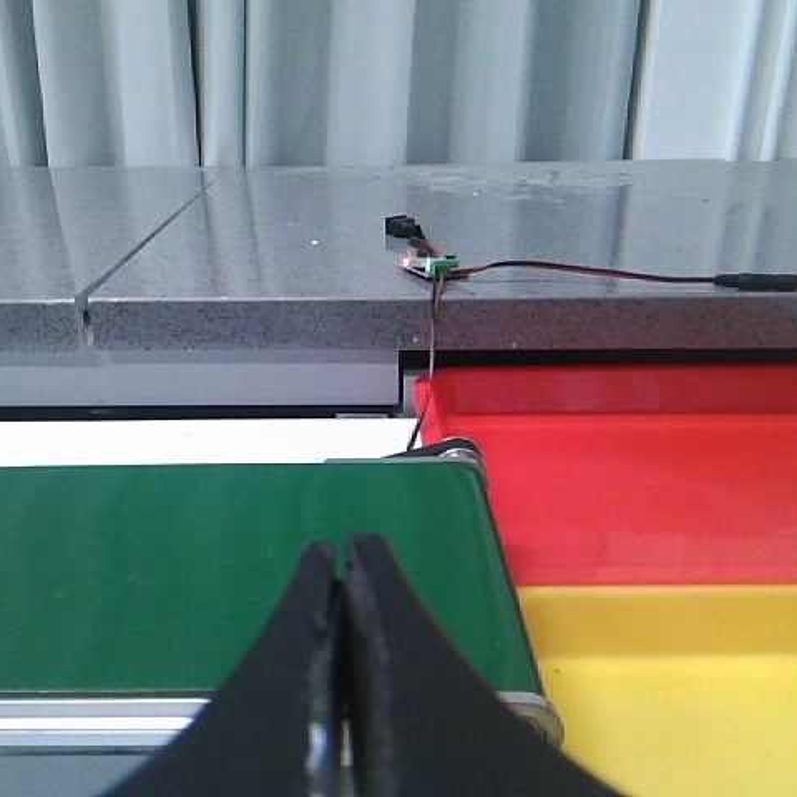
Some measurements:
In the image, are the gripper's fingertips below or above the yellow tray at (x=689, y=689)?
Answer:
The gripper's fingertips appear above the yellow tray at (x=689, y=689) in the image.
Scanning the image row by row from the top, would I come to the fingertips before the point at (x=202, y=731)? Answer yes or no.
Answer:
Yes.
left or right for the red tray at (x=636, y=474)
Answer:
Pretty sure it's right.
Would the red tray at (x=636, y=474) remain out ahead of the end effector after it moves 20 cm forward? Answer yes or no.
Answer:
Yes
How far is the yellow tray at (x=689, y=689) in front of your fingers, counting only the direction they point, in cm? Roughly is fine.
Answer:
19 cm along the approach axis.
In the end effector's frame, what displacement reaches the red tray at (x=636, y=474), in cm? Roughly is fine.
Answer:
It's 19 cm to the right, 17 cm down and 37 cm forward.
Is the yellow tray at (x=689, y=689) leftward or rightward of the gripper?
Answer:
It's right for the yellow tray at (x=689, y=689).
